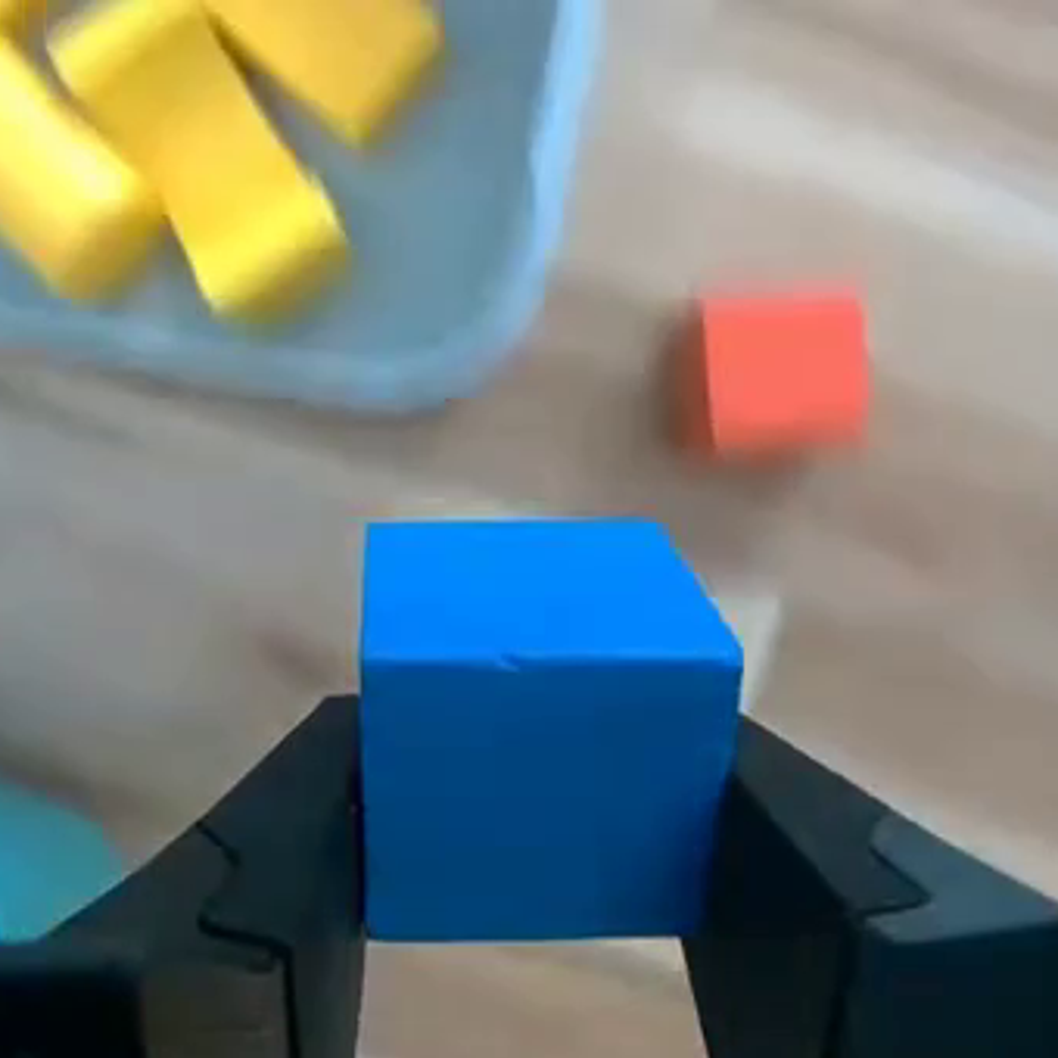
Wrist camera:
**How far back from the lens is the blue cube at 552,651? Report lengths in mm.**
It's roughly 79 mm from the lens.

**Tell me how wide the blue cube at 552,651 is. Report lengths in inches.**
I'd estimate 1.2 in.

